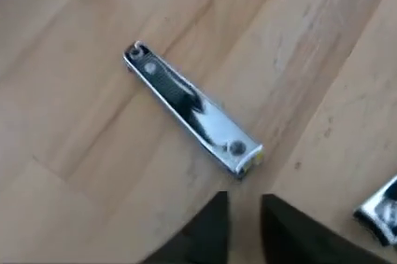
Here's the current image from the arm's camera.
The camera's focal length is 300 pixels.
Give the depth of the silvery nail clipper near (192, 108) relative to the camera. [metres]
0.12 m
